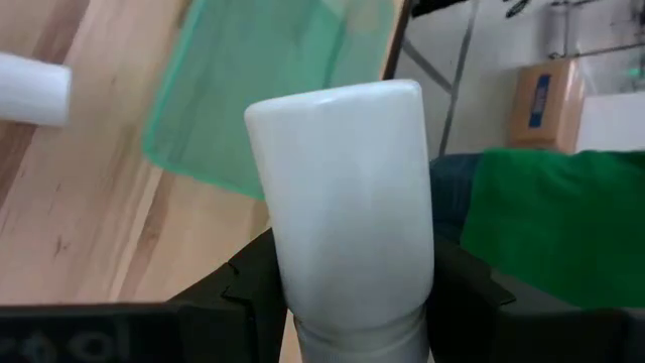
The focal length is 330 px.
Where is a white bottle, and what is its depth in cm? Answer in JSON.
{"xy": [339, 145], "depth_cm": 6.5}
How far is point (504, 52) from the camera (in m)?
2.962
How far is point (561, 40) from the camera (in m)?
3.714
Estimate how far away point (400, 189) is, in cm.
7.0
